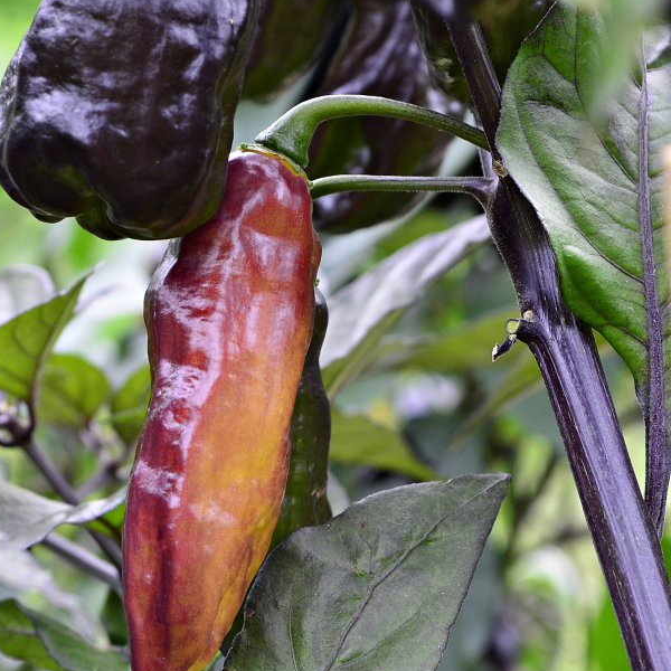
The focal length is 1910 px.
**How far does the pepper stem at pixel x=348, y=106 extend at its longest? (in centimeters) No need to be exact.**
5

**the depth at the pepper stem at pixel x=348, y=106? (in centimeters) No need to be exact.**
38

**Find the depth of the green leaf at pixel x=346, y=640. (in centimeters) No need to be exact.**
38

